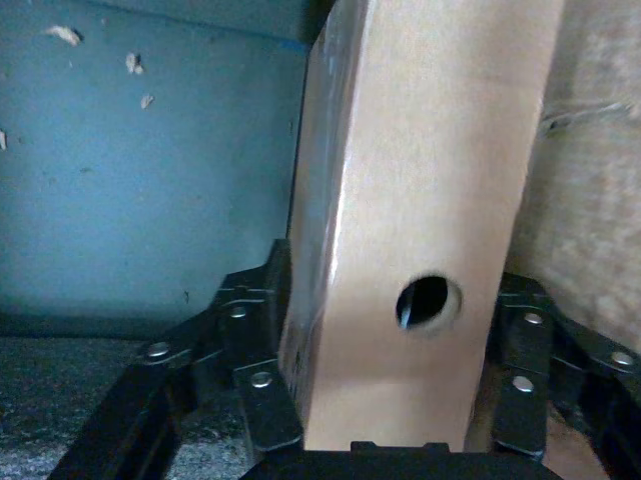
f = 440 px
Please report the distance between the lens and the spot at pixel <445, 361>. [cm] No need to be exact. Estimated at 12 centimeters.
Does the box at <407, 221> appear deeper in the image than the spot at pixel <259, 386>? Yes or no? yes
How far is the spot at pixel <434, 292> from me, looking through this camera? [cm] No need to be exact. 13 centimeters from the camera.
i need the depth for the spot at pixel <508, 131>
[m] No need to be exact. The depth is 0.11 meters.
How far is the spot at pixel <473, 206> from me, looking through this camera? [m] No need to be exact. Looks like 0.11 meters.
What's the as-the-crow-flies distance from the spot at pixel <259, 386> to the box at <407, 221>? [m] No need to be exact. My estimate is 0.06 meters.
